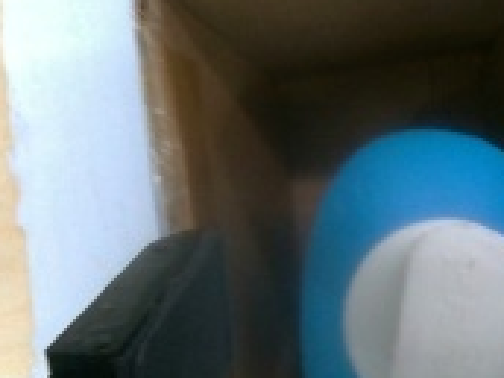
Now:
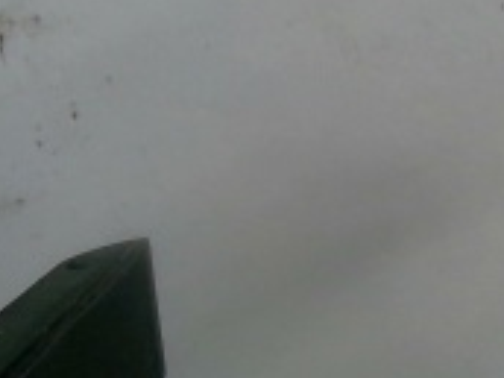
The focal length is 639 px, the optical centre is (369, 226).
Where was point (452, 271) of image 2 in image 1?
out of view
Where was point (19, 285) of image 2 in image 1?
out of view
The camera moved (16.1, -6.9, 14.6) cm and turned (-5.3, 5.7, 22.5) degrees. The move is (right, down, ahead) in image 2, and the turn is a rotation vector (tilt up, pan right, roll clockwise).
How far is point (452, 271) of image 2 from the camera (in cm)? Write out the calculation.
Same point in image 1: out of view, so can't triangulate
Depth: about 16.4 cm
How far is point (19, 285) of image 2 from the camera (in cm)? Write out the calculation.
Same point in image 1: out of view, so can't triangulate
Depth: about 15.1 cm
